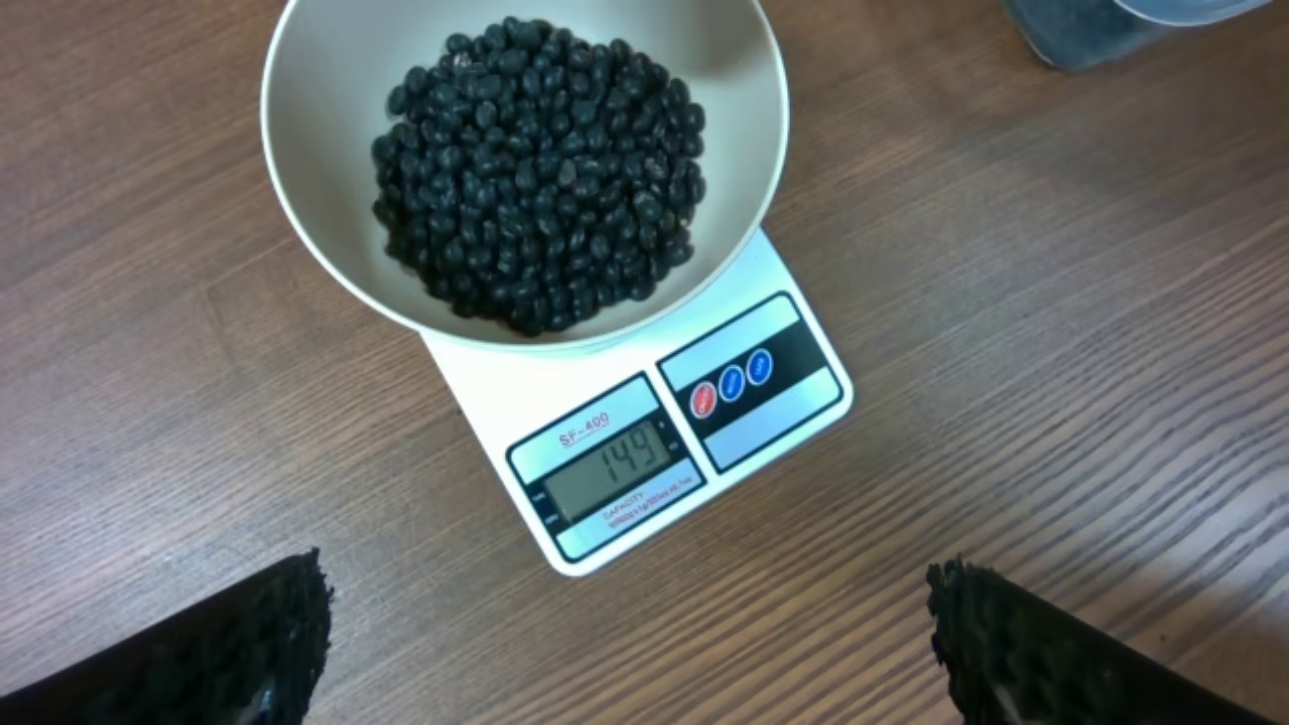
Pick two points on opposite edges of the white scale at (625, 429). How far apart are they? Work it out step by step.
Physical span: about 15.1 cm
Edges: (494, 463), (799, 290)
Apparent span = sqrt((799 - 494)^2 + (463 - 290)^2) = 351 px
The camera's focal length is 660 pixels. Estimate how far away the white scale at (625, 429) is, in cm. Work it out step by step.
Distance = focal length * physical span / apparent span = 660 * 15.1 / 351 = 28.4 cm
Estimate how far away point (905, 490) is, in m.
0.302
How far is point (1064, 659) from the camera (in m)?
0.071
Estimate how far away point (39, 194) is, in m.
0.293
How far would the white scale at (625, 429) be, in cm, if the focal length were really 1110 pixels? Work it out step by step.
Distance = focal length * physical span / apparent span = 1110 * 15.1 / 351 = 47.8 cm
